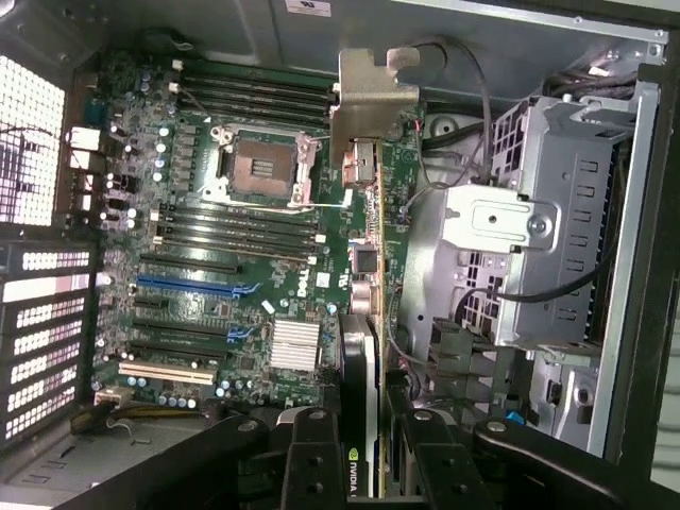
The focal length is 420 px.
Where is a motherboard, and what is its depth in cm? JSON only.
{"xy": [239, 241], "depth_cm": 38.5}
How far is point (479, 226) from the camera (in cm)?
31.4
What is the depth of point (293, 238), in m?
0.39
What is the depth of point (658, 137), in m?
0.25
